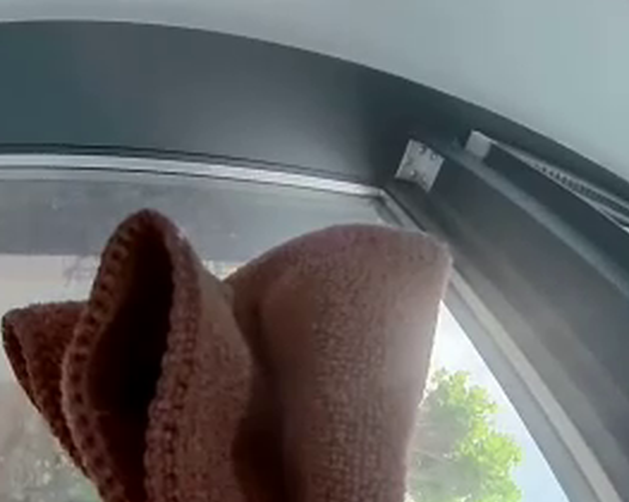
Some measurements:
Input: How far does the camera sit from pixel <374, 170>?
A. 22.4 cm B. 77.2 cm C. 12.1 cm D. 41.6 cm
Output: D
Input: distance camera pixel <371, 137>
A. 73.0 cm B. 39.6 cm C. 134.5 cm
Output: B
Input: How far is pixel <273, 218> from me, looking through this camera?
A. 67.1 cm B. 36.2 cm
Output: B
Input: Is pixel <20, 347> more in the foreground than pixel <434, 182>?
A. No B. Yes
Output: B
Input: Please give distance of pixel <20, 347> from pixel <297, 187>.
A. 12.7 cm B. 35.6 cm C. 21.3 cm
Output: B
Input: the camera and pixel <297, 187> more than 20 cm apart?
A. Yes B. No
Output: A
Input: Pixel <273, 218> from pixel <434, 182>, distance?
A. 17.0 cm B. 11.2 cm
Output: A
